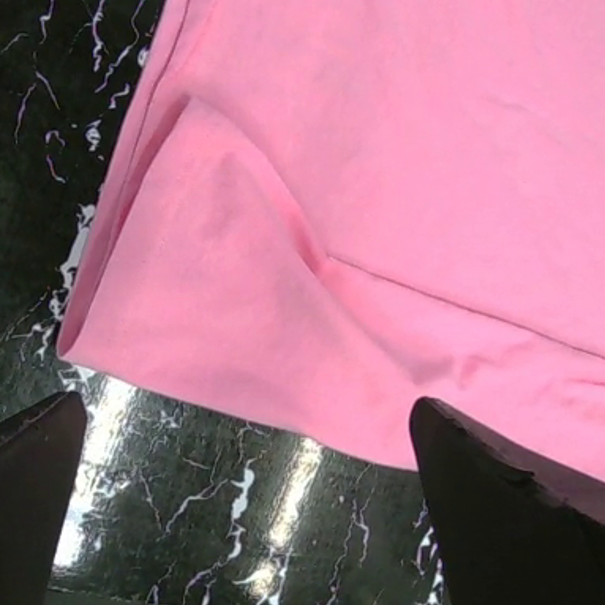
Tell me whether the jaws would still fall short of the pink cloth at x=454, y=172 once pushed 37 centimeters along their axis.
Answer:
No.
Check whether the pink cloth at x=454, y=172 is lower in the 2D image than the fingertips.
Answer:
No.
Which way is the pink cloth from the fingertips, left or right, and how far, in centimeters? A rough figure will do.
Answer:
It's 12 centimeters right.
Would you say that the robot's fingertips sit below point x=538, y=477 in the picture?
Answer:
No.
